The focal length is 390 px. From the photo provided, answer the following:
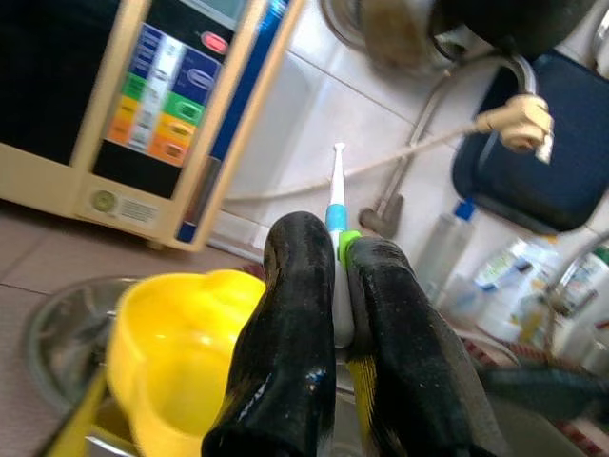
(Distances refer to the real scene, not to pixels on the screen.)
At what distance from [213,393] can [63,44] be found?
27.7 cm

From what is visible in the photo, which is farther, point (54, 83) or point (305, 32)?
point (305, 32)

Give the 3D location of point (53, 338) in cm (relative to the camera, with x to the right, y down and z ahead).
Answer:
(-12.6, 5.5, 18.8)

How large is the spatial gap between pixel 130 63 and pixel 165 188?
106 millimetres

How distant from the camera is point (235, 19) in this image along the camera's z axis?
12.81 inches

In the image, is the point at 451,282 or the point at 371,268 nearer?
the point at 371,268

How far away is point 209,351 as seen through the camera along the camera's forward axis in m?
0.243

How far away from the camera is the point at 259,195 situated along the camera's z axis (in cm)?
54.4

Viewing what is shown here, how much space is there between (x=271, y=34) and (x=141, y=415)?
315mm

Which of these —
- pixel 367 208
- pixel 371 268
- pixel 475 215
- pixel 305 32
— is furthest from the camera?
pixel 475 215

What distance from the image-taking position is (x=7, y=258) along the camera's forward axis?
270mm

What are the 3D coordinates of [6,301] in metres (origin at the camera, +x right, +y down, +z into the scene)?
(-0.185, 0.046, 0.233)

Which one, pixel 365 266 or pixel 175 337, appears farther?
pixel 175 337

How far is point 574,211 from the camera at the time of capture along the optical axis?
650 mm

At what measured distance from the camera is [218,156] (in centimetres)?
35.7

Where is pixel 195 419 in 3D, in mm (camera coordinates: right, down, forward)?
(-58, 100, 197)

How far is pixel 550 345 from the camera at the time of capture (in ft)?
2.550

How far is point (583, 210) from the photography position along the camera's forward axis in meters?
0.654

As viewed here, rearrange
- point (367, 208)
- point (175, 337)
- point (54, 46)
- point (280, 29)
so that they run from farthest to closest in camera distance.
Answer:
point (367, 208), point (280, 29), point (54, 46), point (175, 337)

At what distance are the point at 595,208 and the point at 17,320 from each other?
0.802m

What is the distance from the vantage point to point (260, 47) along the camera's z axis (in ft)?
1.116

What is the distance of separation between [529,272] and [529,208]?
123mm

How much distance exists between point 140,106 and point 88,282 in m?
0.156
